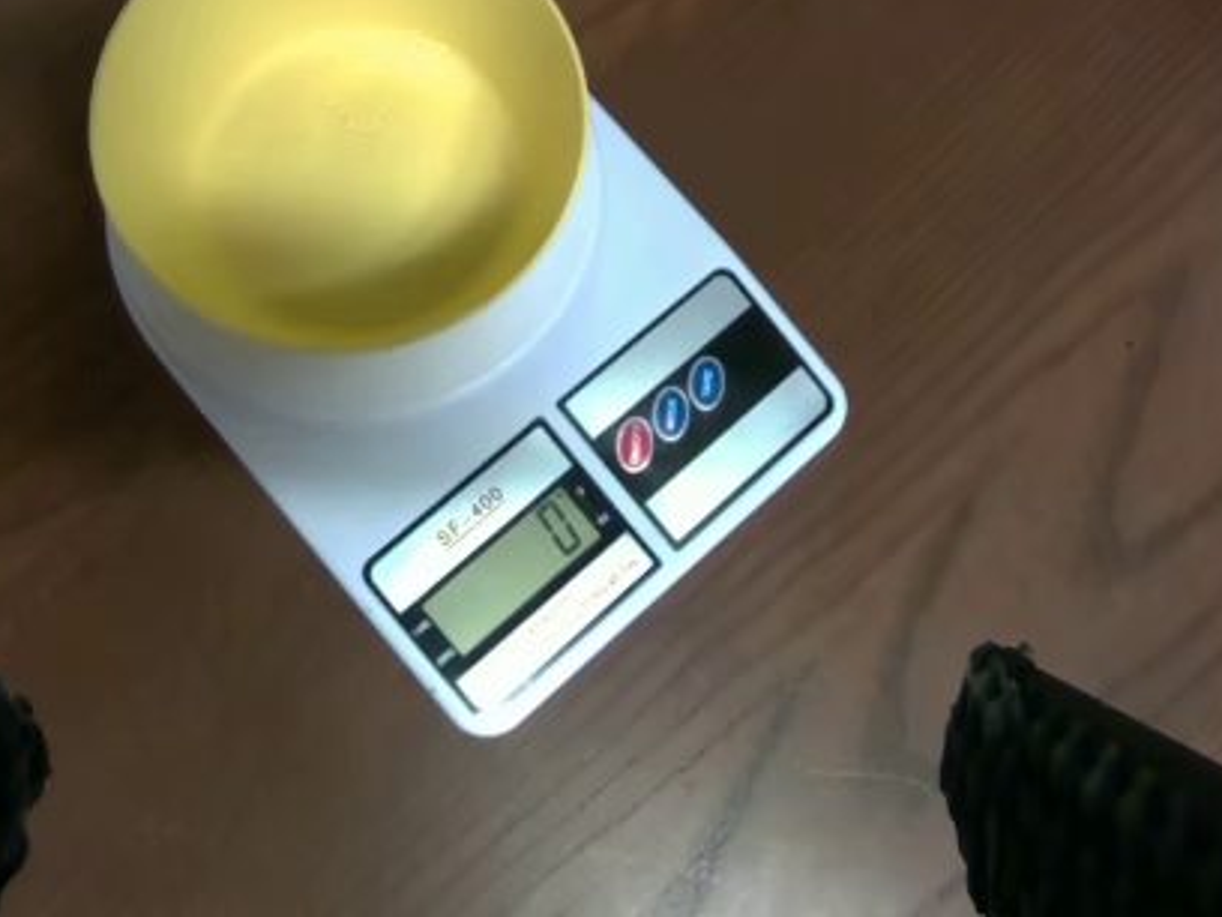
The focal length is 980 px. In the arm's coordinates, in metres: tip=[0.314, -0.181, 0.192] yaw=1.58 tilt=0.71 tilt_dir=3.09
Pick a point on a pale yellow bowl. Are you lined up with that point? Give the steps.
Pale yellow bowl: pixel (342, 124)
Spot straight below the gripper: (455, 662)
Offset right in the image ≈ -0.035 m
Offset up in the image ≈ 0.146 m
Image right, in the arm's axes = (cos(yaw), sin(yaw)) = (cos(1.58), sin(1.58)) = (-0.009, 1.000)
Image up, in the arm's axes = (-sin(yaw), cos(yaw)) = (-1.000, -0.009)
Move = offset right × image right + offset up × image up = -0.035 × (-0.009, 1.000) + 0.146 × (-1.000, -0.009) = (-0.146, -0.036) m
Target = tip + move = (0.314, -0.181) + (-0.146, -0.036) = (0.168, -0.217) m
Length of the move = √((-0.146)² + (-0.036)²) = 0.150 m
Lined up (within 0.02 m)? 0.150 ≥ 0.02, so no
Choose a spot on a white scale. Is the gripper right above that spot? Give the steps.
White scale: pixel (609, 480)
Spot straight below the gripper: (455, 662)
Offset right in the image ≈ 0.043 m
Offset up in the image ≈ 0.051 m
Image right, in the arm's axes = (cos(yaw), sin(yaw)) = (cos(1.58), sin(1.58)) = (-0.009, 1.000)
Image up, in the arm's axes = (-sin(yaw), cos(yaw)) = (-1.000, -0.009)
Move = offset right × image right + offset up × image up = 0.043 × (-0.009, 1.000) + 0.051 × (-1.000, -0.009) = (-0.051, 0.043) m
Target = tip + move = (0.314, -0.181) + (-0.051, 0.043) = (0.263, -0.138) m
Length of the move = √((-0.051)² + 0.043²) = 0.067 m
Lined up (within 0.02 m)? 0.067 ≥ 0.02, so no
